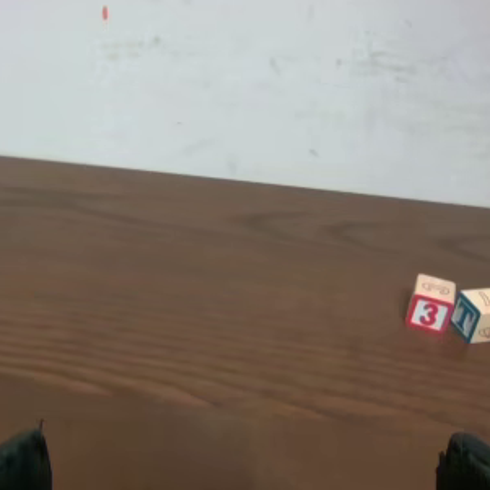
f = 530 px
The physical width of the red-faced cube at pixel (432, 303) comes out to 2.8 cm.
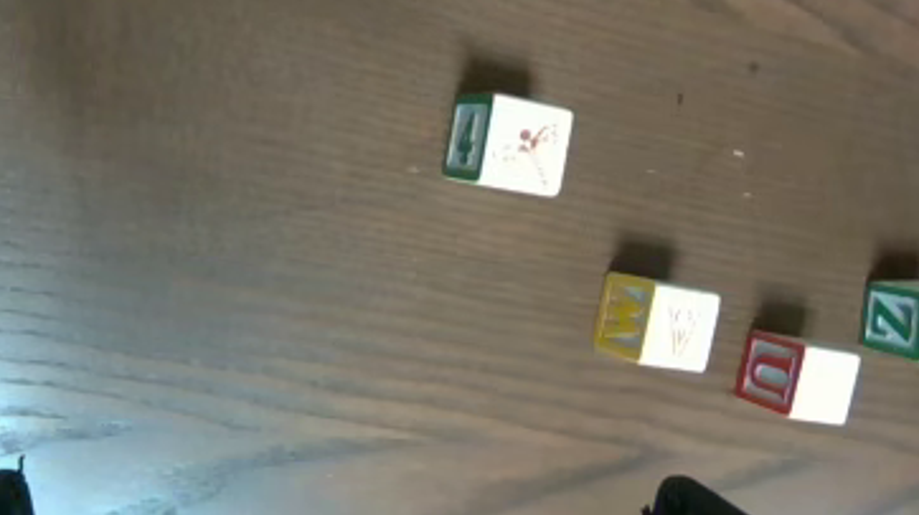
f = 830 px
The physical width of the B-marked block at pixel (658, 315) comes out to 2.8 cm.
